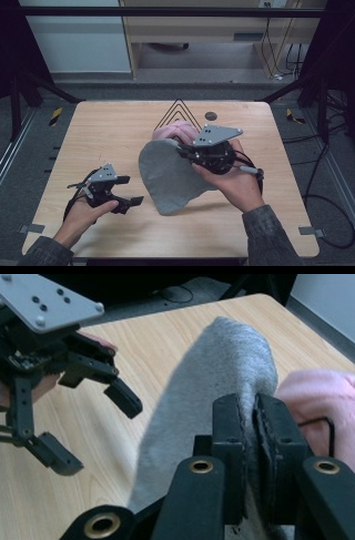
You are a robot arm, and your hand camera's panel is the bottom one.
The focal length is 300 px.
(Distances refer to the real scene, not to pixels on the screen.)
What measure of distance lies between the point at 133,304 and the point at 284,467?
166.4 centimetres

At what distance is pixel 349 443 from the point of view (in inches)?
6.94

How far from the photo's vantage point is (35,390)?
281mm

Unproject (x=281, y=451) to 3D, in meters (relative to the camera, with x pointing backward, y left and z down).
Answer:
(-0.074, -0.027, 0.011)

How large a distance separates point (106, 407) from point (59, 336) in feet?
0.604

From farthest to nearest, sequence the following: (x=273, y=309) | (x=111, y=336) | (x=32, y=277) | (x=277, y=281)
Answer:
(x=277, y=281)
(x=273, y=309)
(x=111, y=336)
(x=32, y=277)

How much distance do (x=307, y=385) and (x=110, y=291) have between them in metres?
1.505

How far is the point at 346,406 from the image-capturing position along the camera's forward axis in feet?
0.574

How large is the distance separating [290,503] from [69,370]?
250 mm

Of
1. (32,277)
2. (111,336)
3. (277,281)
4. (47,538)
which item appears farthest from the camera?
(277,281)

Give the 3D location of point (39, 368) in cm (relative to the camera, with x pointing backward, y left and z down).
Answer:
(-25.8, 11.0, -3.2)

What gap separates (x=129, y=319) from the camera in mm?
553

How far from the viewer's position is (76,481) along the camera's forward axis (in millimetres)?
345

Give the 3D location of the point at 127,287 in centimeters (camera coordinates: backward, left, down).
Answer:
(-154.8, 24.4, -61.0)

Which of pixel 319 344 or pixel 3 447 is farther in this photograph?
pixel 319 344

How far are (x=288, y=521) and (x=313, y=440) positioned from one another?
13.3 centimetres

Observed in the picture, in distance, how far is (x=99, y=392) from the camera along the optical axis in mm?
434

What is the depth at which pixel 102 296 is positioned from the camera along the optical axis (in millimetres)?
1536

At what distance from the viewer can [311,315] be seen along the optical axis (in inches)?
63.37

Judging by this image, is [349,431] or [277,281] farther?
[277,281]

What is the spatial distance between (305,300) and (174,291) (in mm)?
761

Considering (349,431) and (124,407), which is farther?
(124,407)

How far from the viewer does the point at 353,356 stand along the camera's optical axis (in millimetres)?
1440
